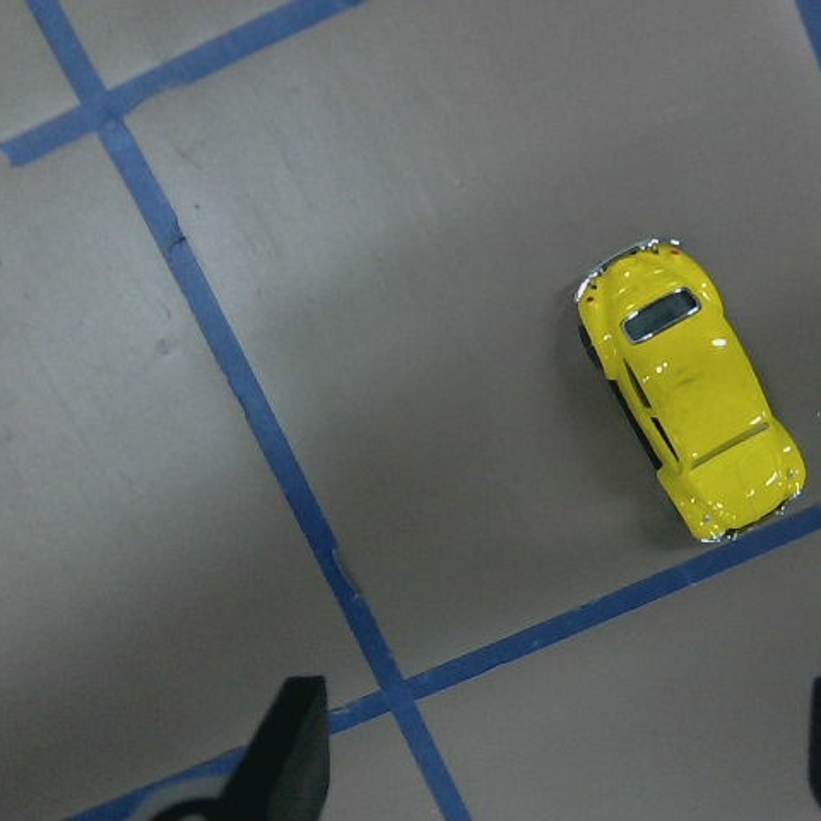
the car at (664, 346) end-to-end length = 10.8cm
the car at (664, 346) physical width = 4.5cm
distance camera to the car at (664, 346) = 25.9cm
